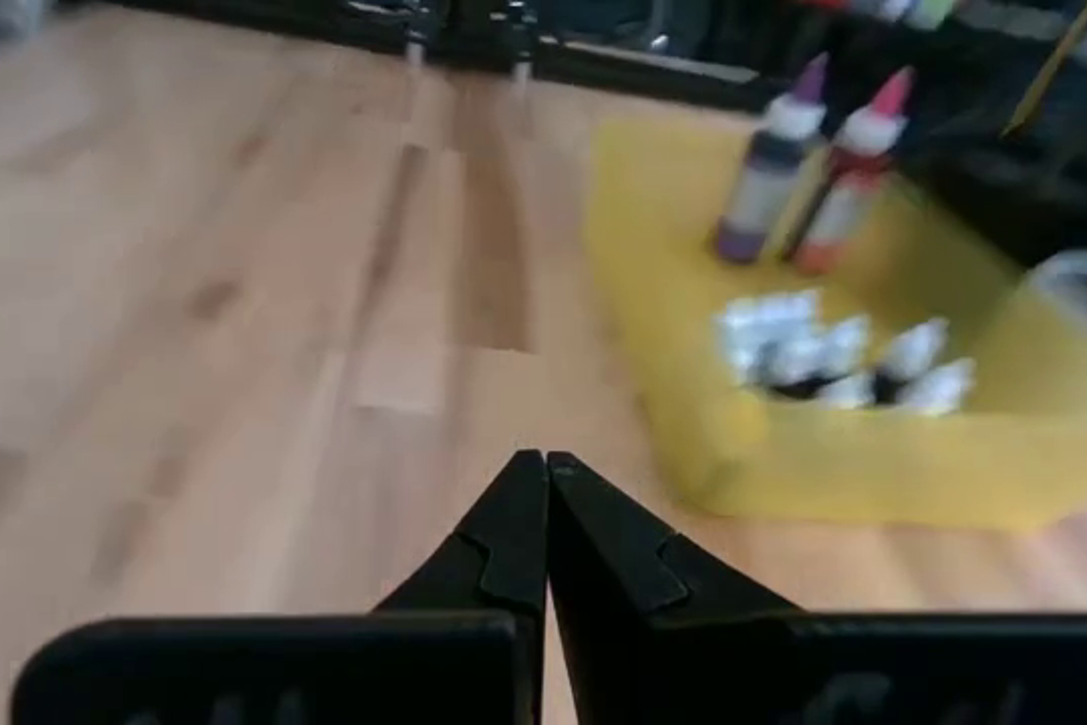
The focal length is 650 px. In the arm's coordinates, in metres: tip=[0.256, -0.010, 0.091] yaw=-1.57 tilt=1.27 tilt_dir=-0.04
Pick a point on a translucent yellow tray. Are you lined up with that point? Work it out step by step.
Translucent yellow tray: at (997, 466)
Going straight down, the gripper lands: below the image
Error right in the image ~ 0.191 m
Error up in the image ~ 0.092 m
Image right, in the arm's axes = (cos(yaw), sin(yaw)) = (cos(-1.57), sin(-1.57)) = (0.001, -1.000)
Image up, in the arm's axes = (-sin(yaw), cos(yaw)) = (1.000, 0.001)
Move = error right * image right + error up * image up = 0.191 * (0.001, -1.000) + 0.092 * (1.000, 0.001) = (0.092, -0.191) m
New position = tip + move = (0.256, -0.010) + (0.092, -0.191) = (0.348, -0.201) m
Length of the move = sqrt(0.092**2 + (-0.191)**2) = 0.212 m
Lined up (within 0.02 m)? 0.212 >= 0.02, so no
